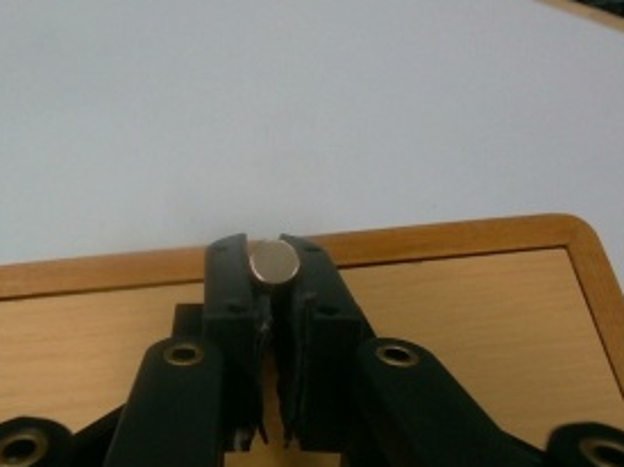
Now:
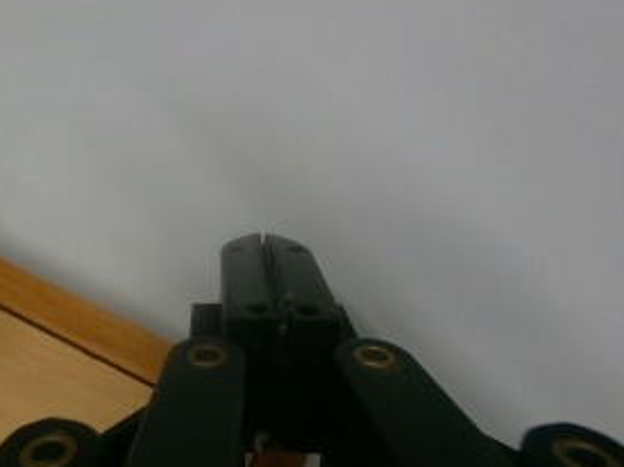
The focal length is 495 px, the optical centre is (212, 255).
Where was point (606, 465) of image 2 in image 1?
on the gripper
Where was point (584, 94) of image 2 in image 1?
out of view
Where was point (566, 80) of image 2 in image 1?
out of view
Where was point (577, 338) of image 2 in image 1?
out of view
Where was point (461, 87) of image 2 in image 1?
out of view
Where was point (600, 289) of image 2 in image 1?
out of view
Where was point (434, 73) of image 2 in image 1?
[621, 286]
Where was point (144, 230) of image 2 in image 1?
hidden
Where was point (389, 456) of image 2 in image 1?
on the gripper
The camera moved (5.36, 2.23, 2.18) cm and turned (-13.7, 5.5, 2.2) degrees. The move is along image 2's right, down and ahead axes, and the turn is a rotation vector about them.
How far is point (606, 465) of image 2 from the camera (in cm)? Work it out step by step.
Same point in image 1: it moves with the camera, so can't triangulate
Estimated depth ≈ 5.4 cm
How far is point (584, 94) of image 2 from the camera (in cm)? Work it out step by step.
Same point in image 1: out of view, so can't triangulate
Estimated depth ≈ 15.5 cm
